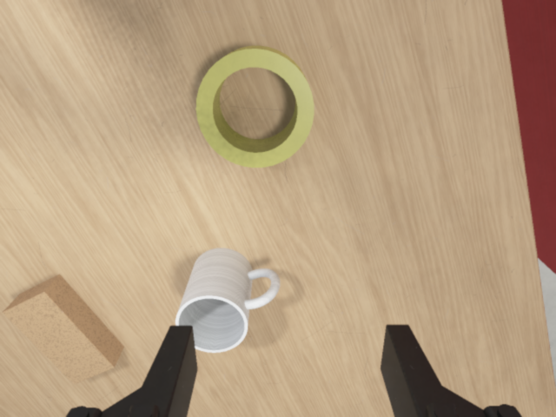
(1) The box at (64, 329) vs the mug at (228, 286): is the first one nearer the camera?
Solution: No.
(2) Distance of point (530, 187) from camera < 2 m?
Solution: Yes.
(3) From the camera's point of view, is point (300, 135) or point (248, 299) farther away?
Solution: point (248, 299)
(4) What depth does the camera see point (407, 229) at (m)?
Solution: 0.468
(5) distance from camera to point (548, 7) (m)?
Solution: 0.581
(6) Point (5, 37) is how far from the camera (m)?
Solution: 0.384
